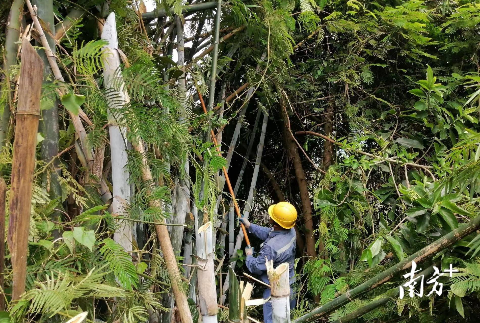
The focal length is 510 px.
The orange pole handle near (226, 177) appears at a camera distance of 4.395m.
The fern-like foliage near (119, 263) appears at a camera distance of 2.229m.
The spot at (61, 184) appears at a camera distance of 2.464m.
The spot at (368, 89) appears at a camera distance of 5.349m.
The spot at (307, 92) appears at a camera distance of 5.469m.
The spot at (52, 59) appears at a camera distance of 2.368m.
